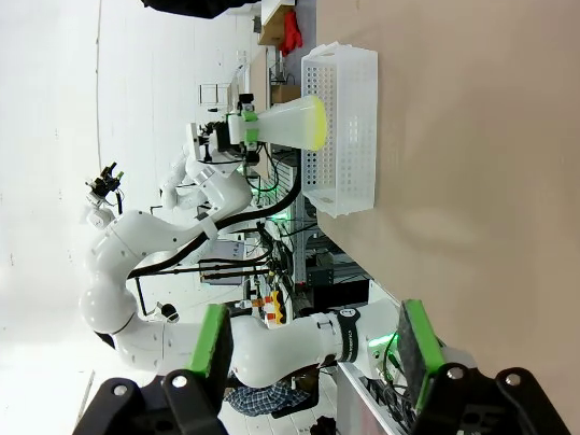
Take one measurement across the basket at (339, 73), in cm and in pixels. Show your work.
True size ≈ 27.4 cm
Edge pixels: (340, 44), (340, 214)
Apparent size = 214 - 44 = 170 px
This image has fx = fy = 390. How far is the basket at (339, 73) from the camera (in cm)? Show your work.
Depth = focal length · true size / apparent size = 390 · 27.4 / 170 = 62.9 cm
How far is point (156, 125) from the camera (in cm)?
413.7
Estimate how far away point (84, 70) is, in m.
3.745
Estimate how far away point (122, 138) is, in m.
4.047
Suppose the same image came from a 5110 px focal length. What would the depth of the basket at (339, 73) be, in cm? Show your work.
Depth = focal length · true size / apparent size = 5110 · 27.4 / 170 = 823.6 cm
